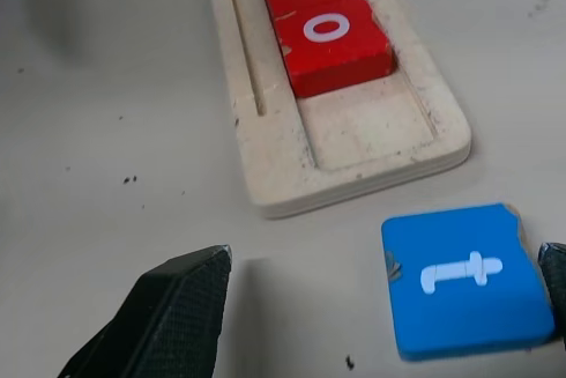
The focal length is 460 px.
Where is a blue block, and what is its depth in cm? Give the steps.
Pixel: (467, 291)
Edges: (389, 292), (538, 272)
Size in pixels = sqrt((538 - 389)^2 + (292 - 272)^2) = 150 px
Actual size ≈ 3.1 cm
Depth = focal length * actual size / size in pixels = 460 * 3.1 / 150 = 9.5 cm
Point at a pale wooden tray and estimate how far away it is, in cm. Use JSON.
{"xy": [333, 147], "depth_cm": 12.4}
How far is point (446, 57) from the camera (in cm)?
14.1
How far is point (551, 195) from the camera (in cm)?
11.0
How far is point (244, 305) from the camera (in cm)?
10.4
